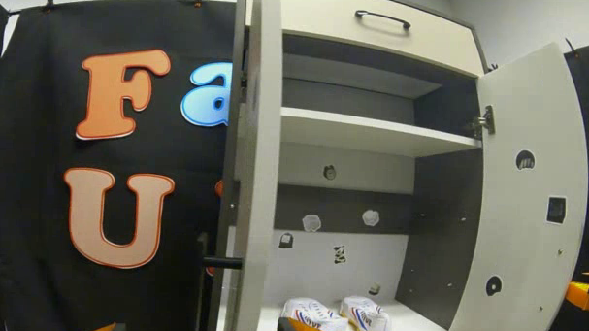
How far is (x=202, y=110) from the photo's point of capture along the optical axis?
2.774 feet

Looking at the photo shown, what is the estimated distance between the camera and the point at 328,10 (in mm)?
569

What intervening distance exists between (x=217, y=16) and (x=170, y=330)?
1.17m

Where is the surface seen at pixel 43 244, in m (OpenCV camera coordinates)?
(-0.695, 0.254, 0.637)

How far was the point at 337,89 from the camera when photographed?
831mm

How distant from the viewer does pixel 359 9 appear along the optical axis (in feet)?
1.95

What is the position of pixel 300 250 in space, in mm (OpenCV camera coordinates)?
(22, 238, 750)

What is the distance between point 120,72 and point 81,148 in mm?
290

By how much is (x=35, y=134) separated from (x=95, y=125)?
206mm

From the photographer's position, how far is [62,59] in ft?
2.41

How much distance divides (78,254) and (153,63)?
27.17 inches

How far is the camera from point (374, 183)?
831 millimetres

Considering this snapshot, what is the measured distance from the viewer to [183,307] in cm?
74.9

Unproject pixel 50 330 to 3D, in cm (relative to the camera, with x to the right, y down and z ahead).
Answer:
(-67.9, 56.9, 58.2)

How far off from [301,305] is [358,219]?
292 mm

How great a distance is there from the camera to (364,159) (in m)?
0.83

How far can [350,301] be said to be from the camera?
0.68m

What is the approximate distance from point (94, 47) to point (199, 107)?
1.425ft
